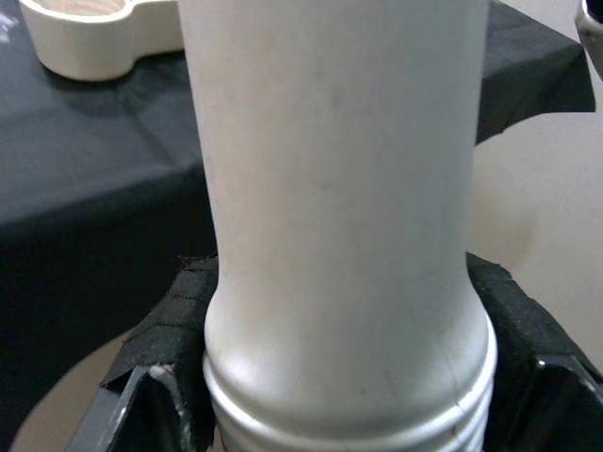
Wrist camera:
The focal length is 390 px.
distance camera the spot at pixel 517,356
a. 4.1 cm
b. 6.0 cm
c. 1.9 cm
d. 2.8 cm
b. 6.0 cm
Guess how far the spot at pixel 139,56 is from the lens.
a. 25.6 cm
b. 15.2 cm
a. 25.6 cm
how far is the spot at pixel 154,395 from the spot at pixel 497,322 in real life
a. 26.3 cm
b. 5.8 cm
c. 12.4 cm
b. 5.8 cm
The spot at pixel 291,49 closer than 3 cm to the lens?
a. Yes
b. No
b. No
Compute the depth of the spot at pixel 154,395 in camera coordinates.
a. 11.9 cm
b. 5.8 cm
b. 5.8 cm
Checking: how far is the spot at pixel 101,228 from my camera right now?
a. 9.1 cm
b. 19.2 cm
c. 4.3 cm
b. 19.2 cm
